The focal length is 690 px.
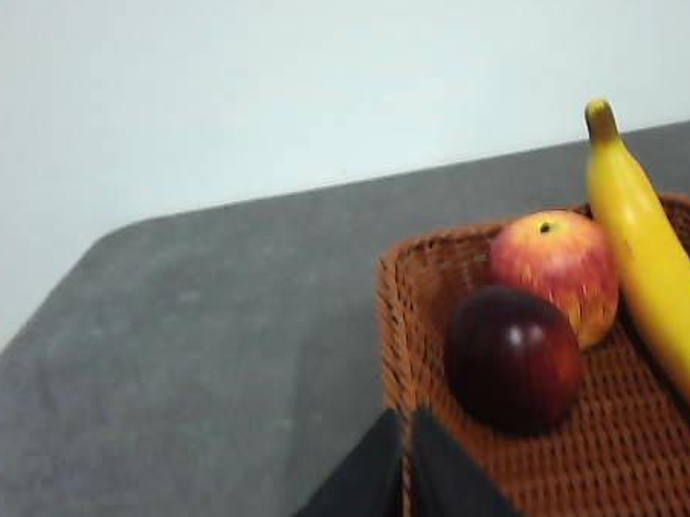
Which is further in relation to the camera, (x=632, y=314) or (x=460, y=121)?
(x=460, y=121)

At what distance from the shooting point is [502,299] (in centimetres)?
31.3

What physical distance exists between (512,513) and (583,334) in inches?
11.10

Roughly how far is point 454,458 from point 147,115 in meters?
0.660

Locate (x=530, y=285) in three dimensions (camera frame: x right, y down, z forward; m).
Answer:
(0.093, 0.014, 0.340)

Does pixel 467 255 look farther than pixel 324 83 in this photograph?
No

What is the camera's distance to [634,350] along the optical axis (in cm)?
35.7

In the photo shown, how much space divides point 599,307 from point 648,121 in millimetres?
460

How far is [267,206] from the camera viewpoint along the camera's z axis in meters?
0.734

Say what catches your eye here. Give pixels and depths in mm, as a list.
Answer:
- wicker basket (641, 505): 270 mm

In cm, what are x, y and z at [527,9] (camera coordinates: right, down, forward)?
(17.8, -24.3, 66.7)

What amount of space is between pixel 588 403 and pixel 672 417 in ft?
0.126

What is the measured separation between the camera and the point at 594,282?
0.337 m

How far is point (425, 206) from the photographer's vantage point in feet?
2.105

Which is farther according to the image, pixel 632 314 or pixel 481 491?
pixel 632 314

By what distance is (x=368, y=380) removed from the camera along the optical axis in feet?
1.312

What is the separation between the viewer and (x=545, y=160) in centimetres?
68.5

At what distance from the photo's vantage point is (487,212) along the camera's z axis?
0.595 meters
